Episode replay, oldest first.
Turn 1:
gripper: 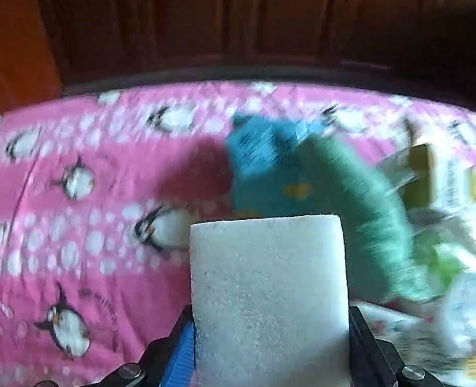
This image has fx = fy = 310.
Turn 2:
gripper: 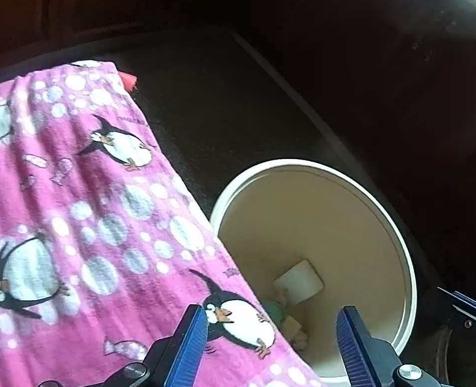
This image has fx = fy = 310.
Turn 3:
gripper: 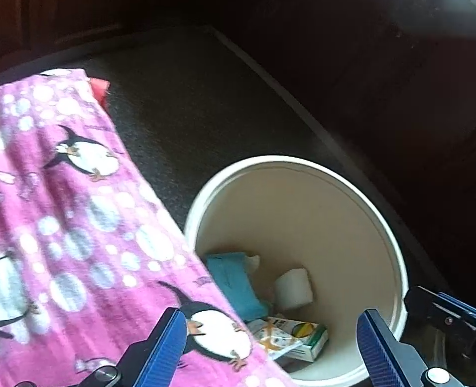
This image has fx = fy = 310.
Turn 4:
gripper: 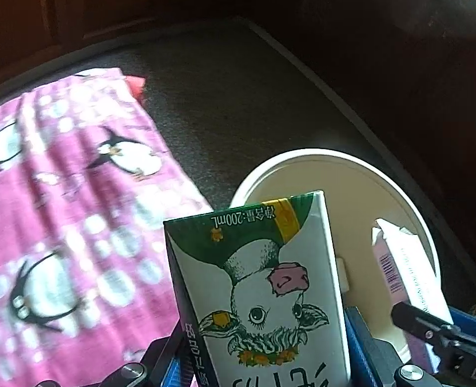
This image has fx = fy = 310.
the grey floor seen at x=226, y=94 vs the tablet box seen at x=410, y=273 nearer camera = The tablet box
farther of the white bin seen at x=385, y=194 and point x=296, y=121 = Point x=296, y=121
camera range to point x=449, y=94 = 72.8 cm
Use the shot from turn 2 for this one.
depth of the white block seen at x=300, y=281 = 50.3 cm
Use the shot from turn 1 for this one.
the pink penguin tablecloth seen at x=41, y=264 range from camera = 21.9 cm
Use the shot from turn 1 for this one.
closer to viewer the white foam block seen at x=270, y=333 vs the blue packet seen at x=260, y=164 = The white foam block
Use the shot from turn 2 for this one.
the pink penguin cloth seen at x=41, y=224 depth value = 16.1 cm
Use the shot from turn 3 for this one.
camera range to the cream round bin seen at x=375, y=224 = 38.0 cm
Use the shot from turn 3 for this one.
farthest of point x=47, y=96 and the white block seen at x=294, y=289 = The white block seen at x=294, y=289
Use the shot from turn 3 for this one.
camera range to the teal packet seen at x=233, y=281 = 45.3 cm
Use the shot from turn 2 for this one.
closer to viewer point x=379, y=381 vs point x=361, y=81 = Point x=379, y=381
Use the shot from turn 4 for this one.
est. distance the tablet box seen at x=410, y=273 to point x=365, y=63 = 97.2 cm
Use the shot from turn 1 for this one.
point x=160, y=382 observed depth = 6.7 cm
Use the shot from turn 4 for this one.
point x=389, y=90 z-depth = 91.1 cm
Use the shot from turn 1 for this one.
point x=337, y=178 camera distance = 18.7 cm
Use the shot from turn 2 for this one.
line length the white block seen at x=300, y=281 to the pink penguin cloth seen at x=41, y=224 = 43.3 cm
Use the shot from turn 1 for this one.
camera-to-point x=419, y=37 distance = 111.4 cm
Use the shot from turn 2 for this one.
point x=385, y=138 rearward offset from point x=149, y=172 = 75.1 cm
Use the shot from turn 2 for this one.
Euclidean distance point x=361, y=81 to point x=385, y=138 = 21.5 cm
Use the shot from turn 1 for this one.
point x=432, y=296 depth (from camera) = 14.7 cm
